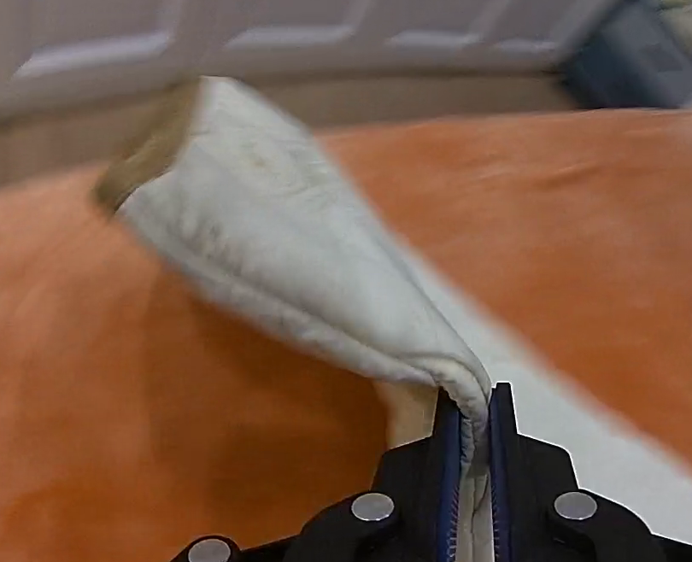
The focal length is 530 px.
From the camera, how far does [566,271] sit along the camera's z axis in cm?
36.0

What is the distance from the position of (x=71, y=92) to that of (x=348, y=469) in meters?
0.912

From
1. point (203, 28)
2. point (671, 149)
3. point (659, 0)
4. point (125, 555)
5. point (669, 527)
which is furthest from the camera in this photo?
point (659, 0)

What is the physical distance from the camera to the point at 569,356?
31.9cm

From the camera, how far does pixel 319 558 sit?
69mm

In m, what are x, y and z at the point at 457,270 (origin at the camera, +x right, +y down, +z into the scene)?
(0.067, -0.006, 0.317)

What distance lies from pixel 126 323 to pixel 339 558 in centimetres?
18.3

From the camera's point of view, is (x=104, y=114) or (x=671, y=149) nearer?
(x=671, y=149)

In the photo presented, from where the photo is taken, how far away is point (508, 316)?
314 mm

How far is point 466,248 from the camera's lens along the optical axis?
0.330 m

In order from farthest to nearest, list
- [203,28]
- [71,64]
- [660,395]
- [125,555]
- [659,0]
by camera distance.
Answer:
1. [659,0]
2. [203,28]
3. [71,64]
4. [660,395]
5. [125,555]

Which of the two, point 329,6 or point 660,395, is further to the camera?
point 329,6

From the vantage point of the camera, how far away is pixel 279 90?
1.105 metres

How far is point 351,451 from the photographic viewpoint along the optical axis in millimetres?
231

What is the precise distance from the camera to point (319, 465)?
0.729 feet

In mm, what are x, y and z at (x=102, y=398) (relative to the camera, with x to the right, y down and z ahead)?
(-104, 47, 200)

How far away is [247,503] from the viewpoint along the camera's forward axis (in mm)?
202

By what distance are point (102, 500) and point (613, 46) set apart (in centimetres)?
178.5

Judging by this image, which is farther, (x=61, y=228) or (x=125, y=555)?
(x=61, y=228)

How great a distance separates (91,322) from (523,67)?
5.359 feet

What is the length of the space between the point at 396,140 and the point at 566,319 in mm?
172

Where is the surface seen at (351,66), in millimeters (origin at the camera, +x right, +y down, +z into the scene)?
(-5, -506, 1194)

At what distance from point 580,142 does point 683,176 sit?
0.721 feet
